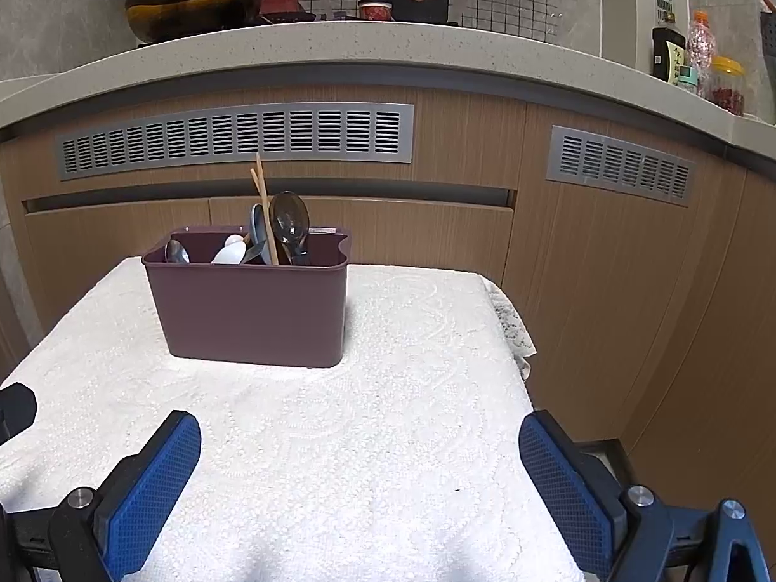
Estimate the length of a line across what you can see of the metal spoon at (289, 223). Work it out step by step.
Real size ≈ 6.1 cm
Edge pixels: (289, 191), (289, 254)
Apparent size = 254 - 191 = 63 px
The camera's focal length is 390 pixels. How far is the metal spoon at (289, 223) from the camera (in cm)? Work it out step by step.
Depth = focal length · real size / apparent size = 390 · 6.1 / 63 = 37.8 cm
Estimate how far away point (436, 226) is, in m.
0.528
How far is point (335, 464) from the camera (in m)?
0.264
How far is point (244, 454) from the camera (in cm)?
26.7
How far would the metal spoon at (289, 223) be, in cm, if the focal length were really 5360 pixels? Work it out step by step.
Depth = focal length · real size / apparent size = 5360 · 6.1 / 63 = 519.0 cm
